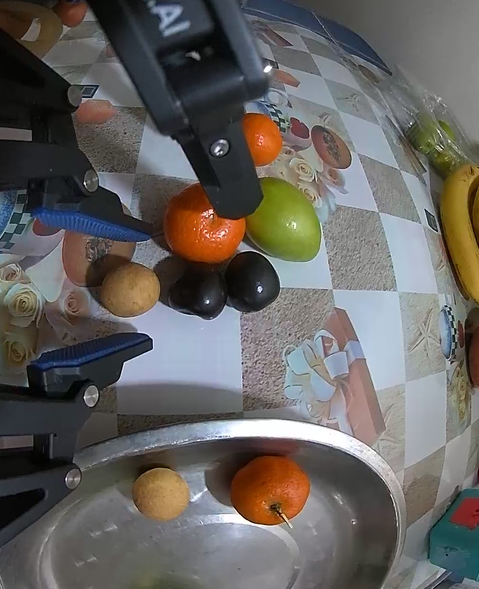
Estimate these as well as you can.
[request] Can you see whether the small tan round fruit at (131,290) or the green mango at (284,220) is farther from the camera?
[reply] I think the green mango.
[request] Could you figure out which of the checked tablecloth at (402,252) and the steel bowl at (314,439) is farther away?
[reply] That would be the checked tablecloth.
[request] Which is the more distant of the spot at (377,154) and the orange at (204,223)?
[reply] the spot at (377,154)
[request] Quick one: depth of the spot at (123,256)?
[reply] Estimated at 13.8 centimeters.
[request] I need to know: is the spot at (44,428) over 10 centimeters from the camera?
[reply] no
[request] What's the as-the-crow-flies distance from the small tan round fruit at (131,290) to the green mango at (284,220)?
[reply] That's roughly 8.0 centimeters.
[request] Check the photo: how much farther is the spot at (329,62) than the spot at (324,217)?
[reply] Depth difference is 9.7 centimeters.
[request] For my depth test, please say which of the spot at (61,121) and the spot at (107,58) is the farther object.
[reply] That would be the spot at (107,58).
